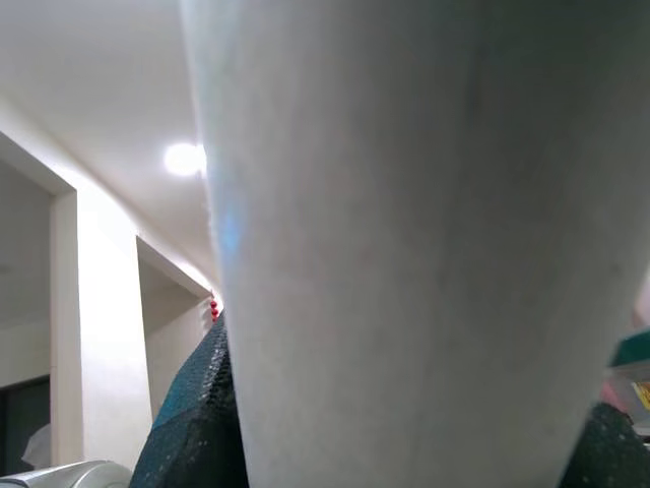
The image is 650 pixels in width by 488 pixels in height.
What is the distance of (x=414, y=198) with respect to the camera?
5.5cm

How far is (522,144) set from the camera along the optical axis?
0.172 feet

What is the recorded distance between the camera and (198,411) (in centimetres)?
6.4

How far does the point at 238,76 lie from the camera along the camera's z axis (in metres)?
0.064

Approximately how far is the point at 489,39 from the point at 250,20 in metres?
0.032

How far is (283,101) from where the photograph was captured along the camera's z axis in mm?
60

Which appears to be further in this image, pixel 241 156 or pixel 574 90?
pixel 241 156

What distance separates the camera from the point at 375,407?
55 millimetres

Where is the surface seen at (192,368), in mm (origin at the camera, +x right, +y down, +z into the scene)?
(-22, 22, 69)

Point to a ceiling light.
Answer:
(183, 160)

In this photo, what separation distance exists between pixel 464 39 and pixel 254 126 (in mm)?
32

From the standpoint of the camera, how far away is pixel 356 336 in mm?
52

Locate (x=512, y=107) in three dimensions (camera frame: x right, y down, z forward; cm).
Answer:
(2.3, -1.6, 5.1)

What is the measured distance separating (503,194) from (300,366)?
3.6cm

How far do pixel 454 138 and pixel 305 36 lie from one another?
0.025m

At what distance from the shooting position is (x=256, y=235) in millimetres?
61

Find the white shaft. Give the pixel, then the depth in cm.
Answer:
(407,245), 5.1 cm
